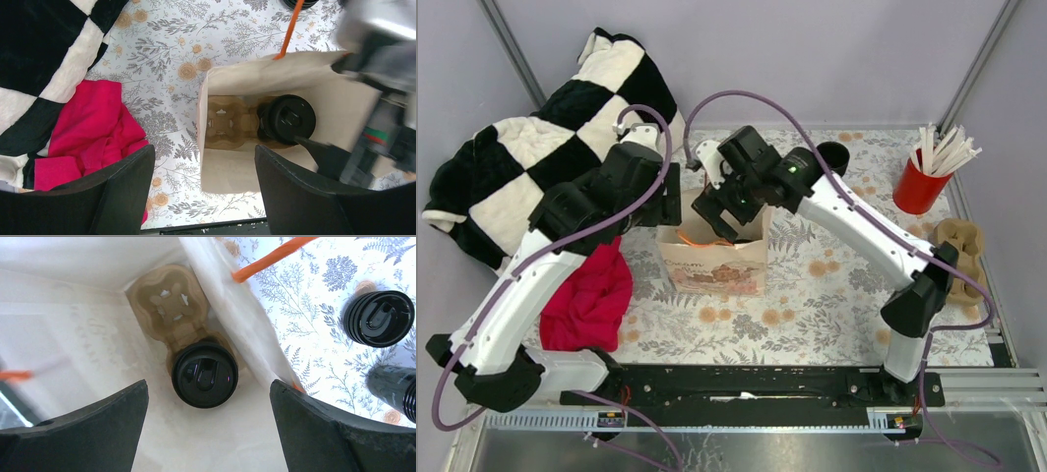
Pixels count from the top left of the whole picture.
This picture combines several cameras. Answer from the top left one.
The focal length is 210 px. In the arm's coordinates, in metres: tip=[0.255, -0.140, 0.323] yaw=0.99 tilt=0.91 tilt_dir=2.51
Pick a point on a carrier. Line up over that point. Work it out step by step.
Carrier: pixel (225, 124)
Where the gripper would land: (198, 132)
Error right in the image ≈ 0.059 m
Error up in the image ≈ 0.017 m
Image right, in the arm's axes = (cos(yaw), sin(yaw)) = (cos(0.99), sin(0.99)) = (0.549, 0.836)
Image up, in the arm's axes = (-sin(yaw), cos(yaw)) = (-0.836, 0.549)
Move = error right * image right + error up * image up = 0.059 * (0.549, 0.836) + 0.017 * (-0.836, 0.549) = (0.018, 0.059) m
Target = tip + move = (0.255, -0.140) + (0.018, 0.059) = (0.273, -0.081) m
Length of the move = sqrt(0.018^2 + 0.059^2) = 0.062 m
Already lined up (within 0.02 m)? 0.062 >= 0.02, so no
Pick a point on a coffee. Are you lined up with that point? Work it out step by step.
Coffee: pixel (286, 120)
Where the gripper would land: (198, 132)
Error right in the image ≈ 0.145 m
Error up in the image ≈ 0.026 m
Image right, in the arm's axes = (cos(yaw), sin(yaw)) = (cos(0.99), sin(0.99)) = (0.549, 0.836)
Image up, in the arm's axes = (-sin(yaw), cos(yaw)) = (-0.836, 0.549)
Move = error right * image right + error up * image up = 0.145 * (0.549, 0.836) + 0.026 * (-0.836, 0.549) = (0.058, 0.135) m
Target = tip + move = (0.255, -0.140) + (0.058, 0.135) = (0.313, -0.005) m
Length of the move = sqrt(0.058^2 + 0.135^2) = 0.147 m
Lined up (within 0.02 m)? 0.147 >= 0.02, so no
